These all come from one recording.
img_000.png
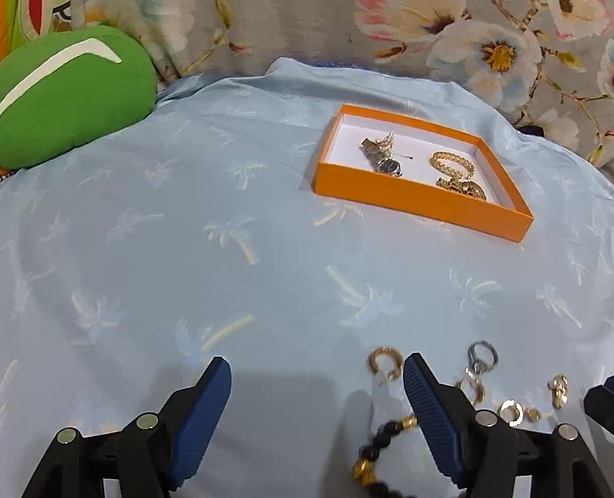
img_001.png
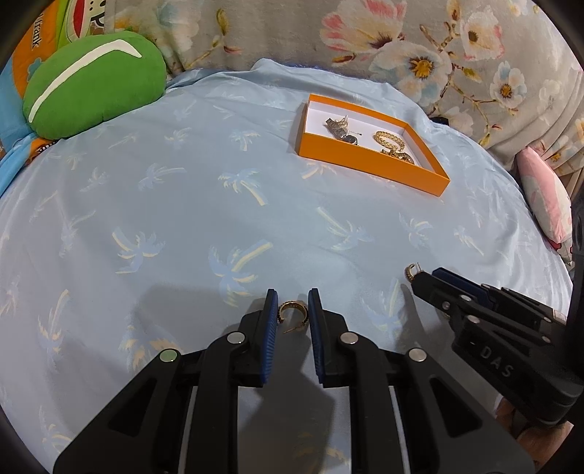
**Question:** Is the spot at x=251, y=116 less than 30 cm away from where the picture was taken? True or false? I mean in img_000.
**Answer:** false

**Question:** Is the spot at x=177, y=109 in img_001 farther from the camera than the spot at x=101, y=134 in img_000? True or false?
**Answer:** false

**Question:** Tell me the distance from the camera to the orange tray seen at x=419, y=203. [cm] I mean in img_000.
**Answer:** 24.7 cm

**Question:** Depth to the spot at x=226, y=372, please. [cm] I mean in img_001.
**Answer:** 6.0 cm

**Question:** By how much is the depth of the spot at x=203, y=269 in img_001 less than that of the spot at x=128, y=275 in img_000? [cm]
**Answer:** 4.1 cm

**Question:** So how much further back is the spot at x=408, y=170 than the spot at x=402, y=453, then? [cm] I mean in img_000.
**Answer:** 21.4 cm

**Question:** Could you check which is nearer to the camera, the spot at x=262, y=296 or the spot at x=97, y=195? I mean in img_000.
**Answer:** the spot at x=262, y=296

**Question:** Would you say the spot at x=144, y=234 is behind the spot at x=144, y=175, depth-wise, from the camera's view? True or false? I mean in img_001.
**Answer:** false

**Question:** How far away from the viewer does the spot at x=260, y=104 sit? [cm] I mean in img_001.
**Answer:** 34.7 cm

